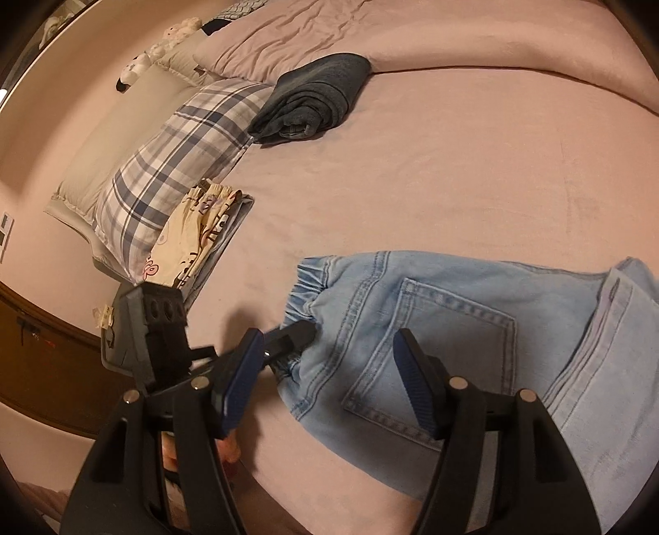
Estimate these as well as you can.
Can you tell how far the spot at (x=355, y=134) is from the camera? approximately 0.331 metres
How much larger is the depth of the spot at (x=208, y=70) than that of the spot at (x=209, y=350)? approximately 0.361 metres
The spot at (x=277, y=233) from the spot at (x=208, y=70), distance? approximately 0.757 metres
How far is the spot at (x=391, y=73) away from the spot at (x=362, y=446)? approximately 0.561 metres
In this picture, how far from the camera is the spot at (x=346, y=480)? approximately 0.150 metres
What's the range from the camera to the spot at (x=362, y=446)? approximately 0.131 metres
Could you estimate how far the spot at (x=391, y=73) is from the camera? approximately 0.375 metres
